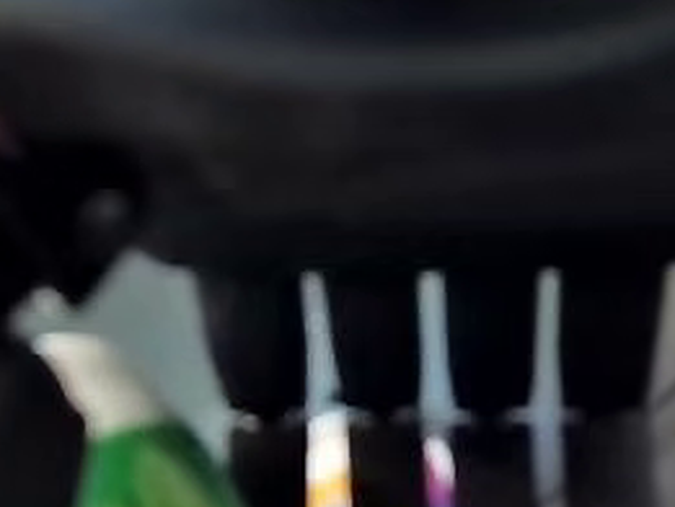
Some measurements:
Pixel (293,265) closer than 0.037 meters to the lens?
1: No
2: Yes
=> 1
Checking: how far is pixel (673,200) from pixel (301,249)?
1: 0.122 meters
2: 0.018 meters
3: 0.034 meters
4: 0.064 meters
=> 3
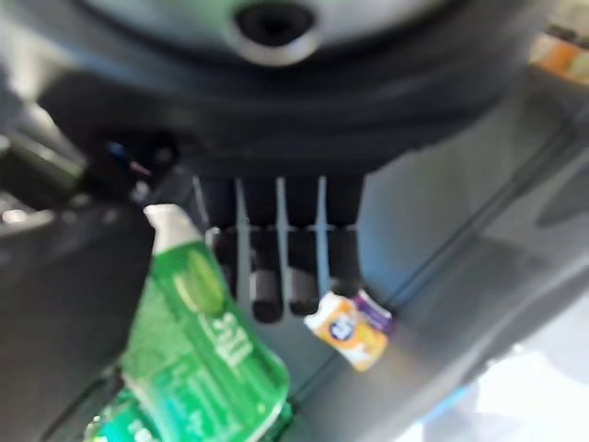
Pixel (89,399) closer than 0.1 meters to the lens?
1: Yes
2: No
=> 1
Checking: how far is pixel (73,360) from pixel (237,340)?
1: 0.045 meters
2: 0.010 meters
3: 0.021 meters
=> 1
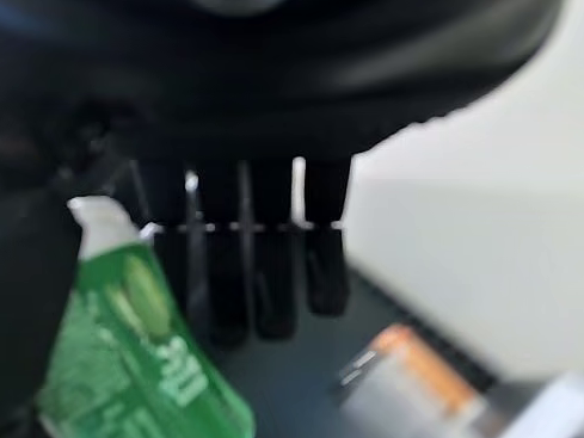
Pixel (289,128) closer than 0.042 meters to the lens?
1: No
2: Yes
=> 1
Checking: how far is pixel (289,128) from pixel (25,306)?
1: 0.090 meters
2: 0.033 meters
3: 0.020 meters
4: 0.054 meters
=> 4
